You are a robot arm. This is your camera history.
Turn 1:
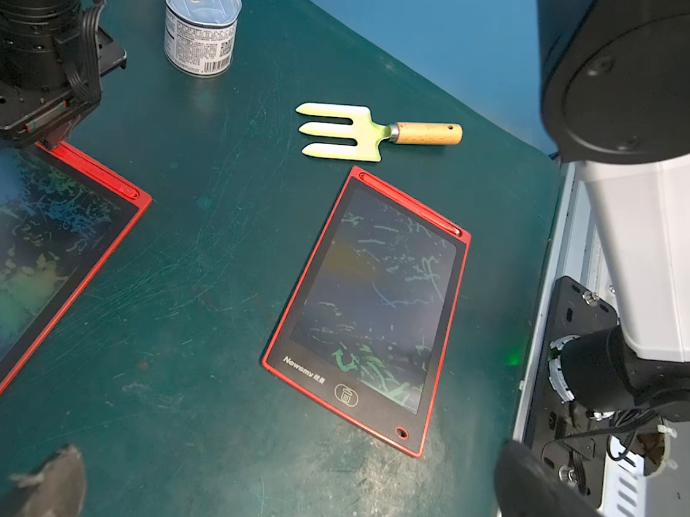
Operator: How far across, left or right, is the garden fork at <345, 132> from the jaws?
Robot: 6.1 cm to the right
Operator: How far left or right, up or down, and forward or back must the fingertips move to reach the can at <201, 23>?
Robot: 8.1 cm to the left; 6.5 cm up; 35.8 cm forward
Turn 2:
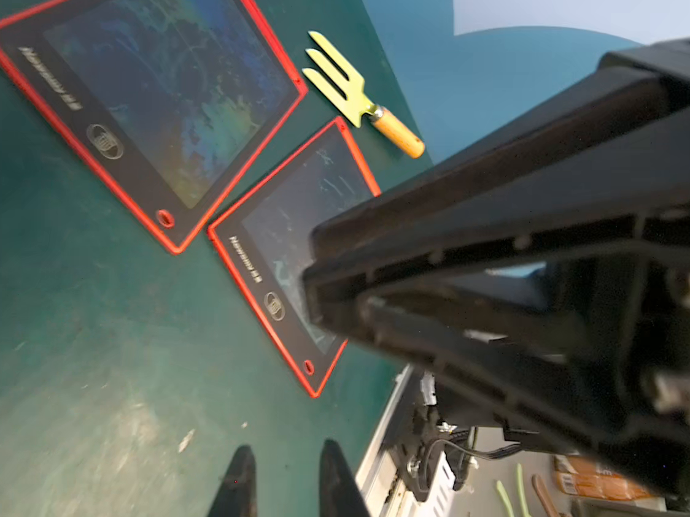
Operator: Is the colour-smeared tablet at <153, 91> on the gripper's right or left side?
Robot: Left
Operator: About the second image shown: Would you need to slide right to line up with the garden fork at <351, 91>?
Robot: Yes
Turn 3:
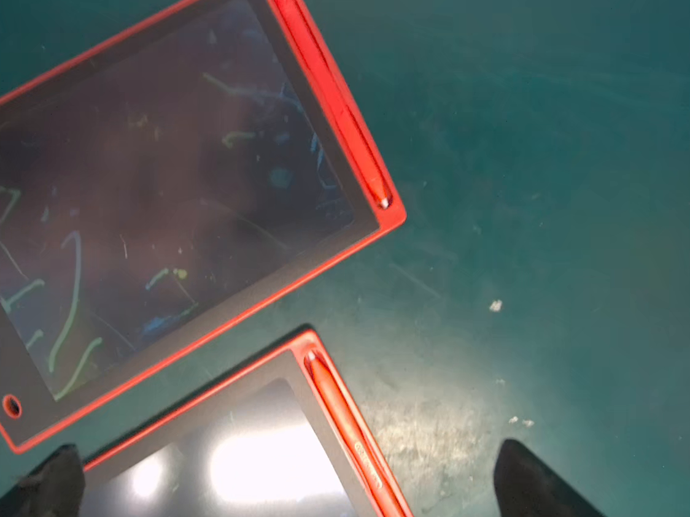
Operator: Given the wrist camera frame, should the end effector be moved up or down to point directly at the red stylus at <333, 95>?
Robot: Up
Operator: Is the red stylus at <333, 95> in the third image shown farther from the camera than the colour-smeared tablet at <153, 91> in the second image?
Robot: No
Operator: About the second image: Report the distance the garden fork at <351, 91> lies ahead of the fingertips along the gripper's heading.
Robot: Approx. 39.1 cm
